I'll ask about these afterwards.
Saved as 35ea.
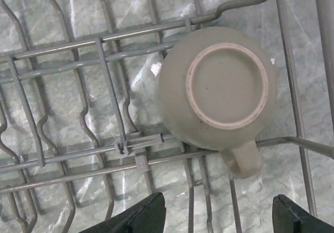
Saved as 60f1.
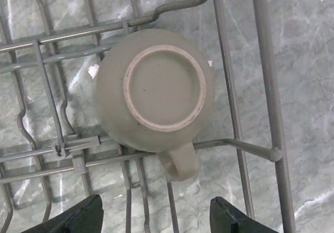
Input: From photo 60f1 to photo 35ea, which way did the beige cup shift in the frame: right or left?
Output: right
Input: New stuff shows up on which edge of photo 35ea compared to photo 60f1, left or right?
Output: left
